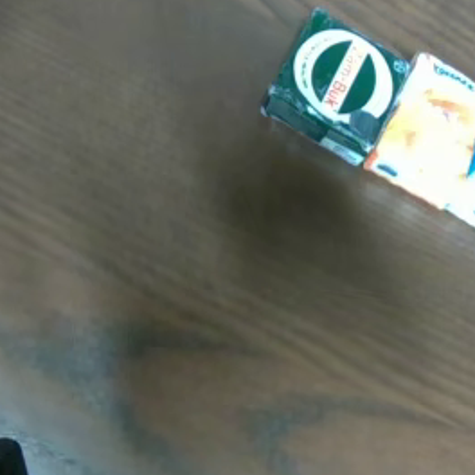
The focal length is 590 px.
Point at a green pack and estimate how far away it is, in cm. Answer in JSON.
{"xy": [330, 98], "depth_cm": 30.4}
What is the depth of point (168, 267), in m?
0.282
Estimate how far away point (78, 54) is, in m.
0.296
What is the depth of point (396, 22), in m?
0.359
